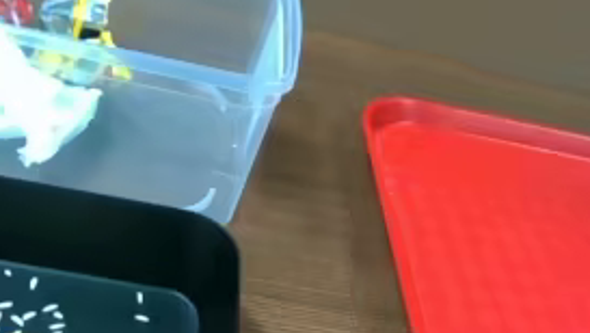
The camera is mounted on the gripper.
[request] Depth reading at the point at (148,87)? In inches, please. No need to be exact. Just the number.
[reply] 12
[request] Depth reading at the point at (327,57)? In inches, please. No need to be exact. Just the number.
[reply] 23
[request] Depth reading at the point at (390,156)? In inches, please. No need to be exact. Just the number.
[reply] 19
[request] Depth reading at the point at (441,46)? In inches, please. No need to be exact. Just the number.
[reply] 25
[request] Depth reading at the point at (515,1)? In inches, please. No need to be exact. Just the number.
[reply] 24
